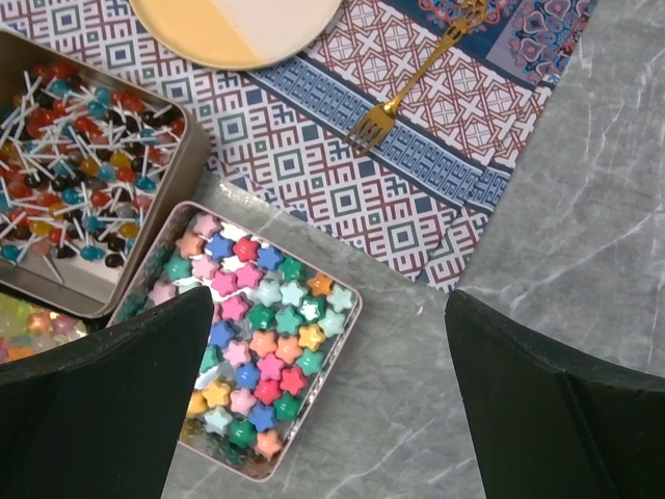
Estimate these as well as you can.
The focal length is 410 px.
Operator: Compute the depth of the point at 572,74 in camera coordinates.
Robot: roughly 0.388 metres
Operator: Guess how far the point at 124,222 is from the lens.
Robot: roughly 0.358 metres
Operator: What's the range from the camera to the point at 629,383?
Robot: roughly 0.066 metres
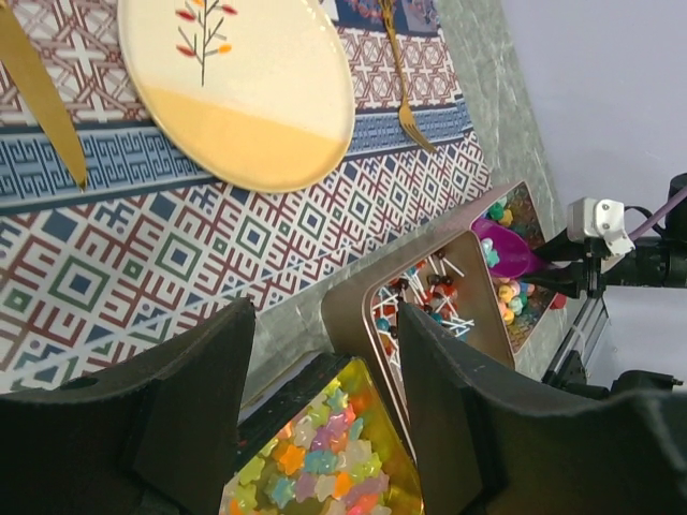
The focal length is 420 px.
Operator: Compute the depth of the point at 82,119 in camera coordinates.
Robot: roughly 0.257 metres
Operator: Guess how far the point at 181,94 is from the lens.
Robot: roughly 0.295 metres
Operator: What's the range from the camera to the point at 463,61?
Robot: roughly 0.574 metres
